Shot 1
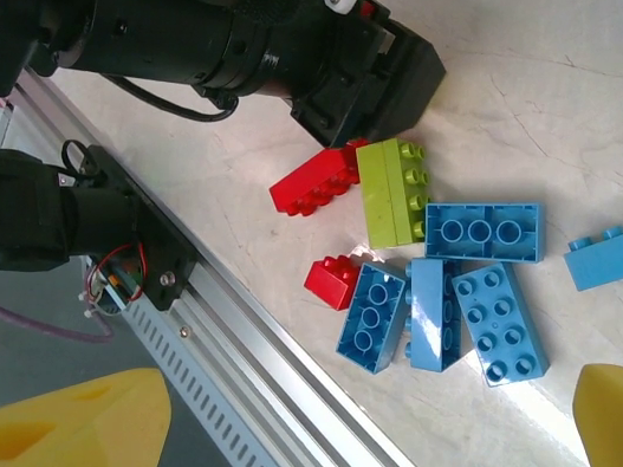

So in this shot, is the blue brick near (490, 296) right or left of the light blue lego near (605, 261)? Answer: left
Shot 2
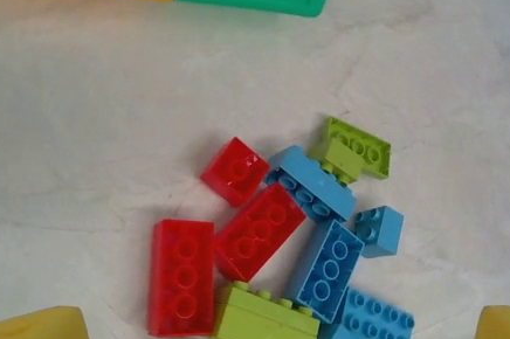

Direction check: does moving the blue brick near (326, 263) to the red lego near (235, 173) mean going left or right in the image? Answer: left
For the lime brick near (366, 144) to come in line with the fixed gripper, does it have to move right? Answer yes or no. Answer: No.
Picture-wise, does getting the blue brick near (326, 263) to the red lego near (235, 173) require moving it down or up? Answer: up
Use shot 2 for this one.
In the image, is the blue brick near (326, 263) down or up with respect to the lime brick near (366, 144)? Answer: down
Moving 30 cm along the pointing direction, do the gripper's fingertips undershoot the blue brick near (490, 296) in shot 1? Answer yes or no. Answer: No.
